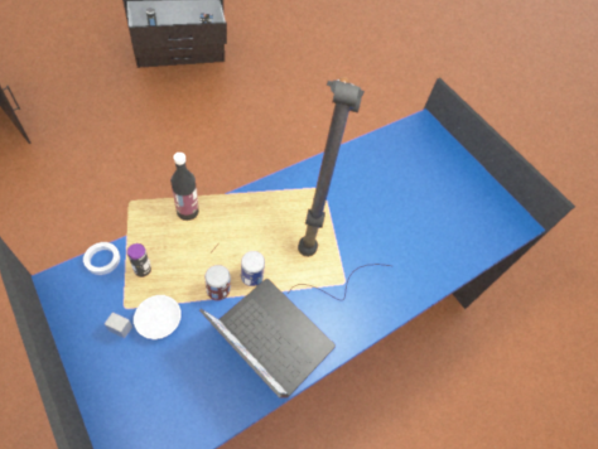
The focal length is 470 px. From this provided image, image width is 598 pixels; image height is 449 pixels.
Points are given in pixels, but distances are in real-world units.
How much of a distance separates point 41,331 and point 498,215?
1.561m

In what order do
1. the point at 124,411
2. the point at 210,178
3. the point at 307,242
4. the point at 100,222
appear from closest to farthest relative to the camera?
the point at 124,411 < the point at 307,242 < the point at 100,222 < the point at 210,178

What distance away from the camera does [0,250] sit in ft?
4.060

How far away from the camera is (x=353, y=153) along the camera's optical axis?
1871 millimetres

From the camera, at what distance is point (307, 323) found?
1476mm

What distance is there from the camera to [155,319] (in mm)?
1441

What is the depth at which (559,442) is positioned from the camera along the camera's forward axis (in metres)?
2.166

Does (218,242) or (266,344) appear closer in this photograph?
(266,344)

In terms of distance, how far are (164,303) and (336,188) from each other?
2.400ft

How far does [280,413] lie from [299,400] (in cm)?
9.7

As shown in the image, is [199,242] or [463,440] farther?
[463,440]

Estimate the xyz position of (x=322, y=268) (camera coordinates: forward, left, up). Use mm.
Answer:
(1592, -78, -145)

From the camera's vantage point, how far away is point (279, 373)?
1389mm

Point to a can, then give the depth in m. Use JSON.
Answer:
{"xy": [139, 260], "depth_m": 1.410}

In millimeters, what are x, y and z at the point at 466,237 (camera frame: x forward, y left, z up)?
(1719, -614, -48)

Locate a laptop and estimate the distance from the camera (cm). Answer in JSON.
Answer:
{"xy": [274, 337], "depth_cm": 144.3}

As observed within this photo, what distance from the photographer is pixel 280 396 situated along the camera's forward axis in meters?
1.187

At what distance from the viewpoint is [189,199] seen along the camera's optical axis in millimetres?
1529

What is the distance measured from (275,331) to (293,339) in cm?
5.9
